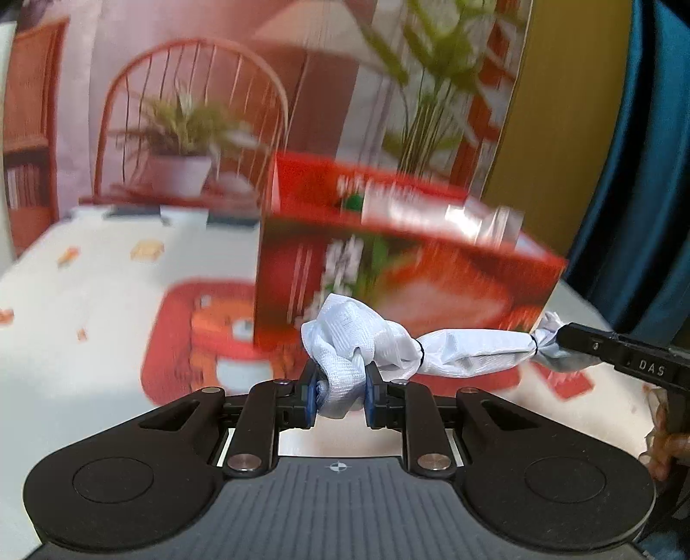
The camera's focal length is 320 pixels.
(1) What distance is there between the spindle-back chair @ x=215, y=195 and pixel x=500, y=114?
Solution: They're about 69.6cm apart.
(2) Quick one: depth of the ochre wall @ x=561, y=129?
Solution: Roughly 58.3cm from the viewpoint.
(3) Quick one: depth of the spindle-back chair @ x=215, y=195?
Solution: Roughly 63.2cm.
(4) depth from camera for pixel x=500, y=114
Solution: It's roughly 63.1cm from the lens.
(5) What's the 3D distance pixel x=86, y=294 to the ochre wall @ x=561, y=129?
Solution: Around 96.8cm.
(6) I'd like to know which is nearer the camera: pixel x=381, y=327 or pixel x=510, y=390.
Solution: Pixel x=381, y=327 is nearer.
